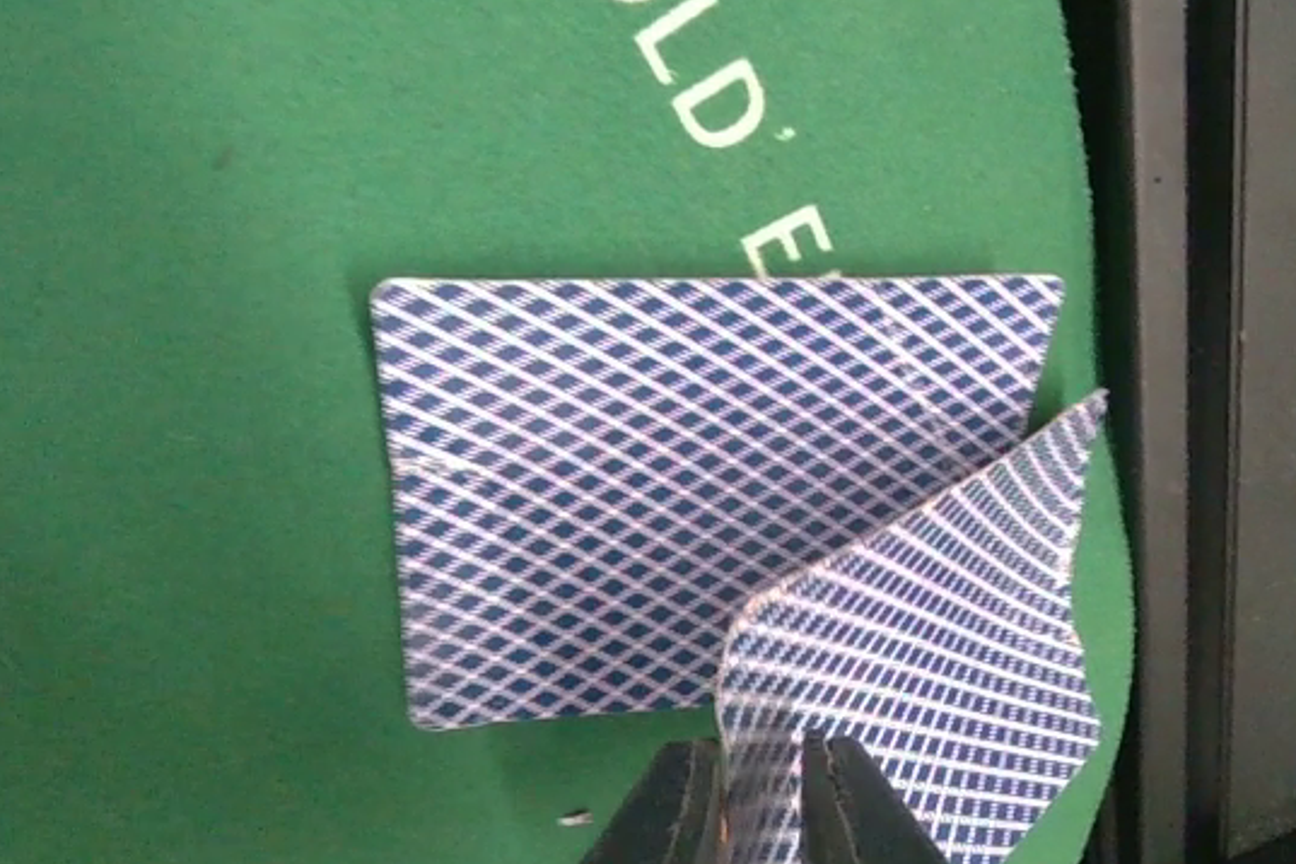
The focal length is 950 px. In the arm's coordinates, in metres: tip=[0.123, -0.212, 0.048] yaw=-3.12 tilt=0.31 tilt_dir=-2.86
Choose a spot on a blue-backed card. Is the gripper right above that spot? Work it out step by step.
Blue-backed card: pixel (674, 488)
Going straight down, the gripper lands at: (719, 697)
Offset right in the picture ≈ 0.000 m
Offset up in the picture ≈ 0.018 m
Picture right, in the arm's axes = (cos(yaw), sin(yaw)) = (cos(-3.12), sin(-3.12)) = (-1.000, -0.022)
Picture up, in the arm's axes = (-sin(yaw), cos(yaw)) = (0.022, -1.000)
Move = offset right × picture right + offset up × picture up = 0.000 × (-1.000, -0.022) + 0.018 × (0.022, -1.000) = (0.000, -0.018) m
Goal = tip + move = (0.123, -0.212) + (0.000, -0.018) = (0.123, -0.230) m
Distance to move = √(0.000² + (-0.018)²) = 0.018 m
Lined up (within 0.02 m)? 0.018 < 0.02, so yes
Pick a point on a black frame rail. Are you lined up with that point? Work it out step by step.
Black frame rail: pixel (1256, 466)
Going straight down, the gripper lands at: (719, 697)
Offset right in the picture ≈ 0.102 m
Offset up in the picture ≈ 0.006 m
Picture right, in the arm's axes = (cos(yaw), sin(yaw)) = (cos(-3.12), sin(-3.12)) = (-1.000, -0.022)
Picture up, in the arm's axes = (-sin(yaw), cos(yaw)) = (0.022, -1.000)
Move = offset right × picture right + offset up × picture up = 0.102 × (-1.000, -0.022) + 0.006 × (0.022, -1.000) = (-0.102, -0.008) m
Goal = tip + move = (0.123, -0.212) + (-0.102, -0.008) = (0.021, -0.220) m
Distance to move = √((-0.102)² + (-0.008)²) = 0.102 m
Lined up (within 0.02 m)? 0.102 ≥ 0.02, so no
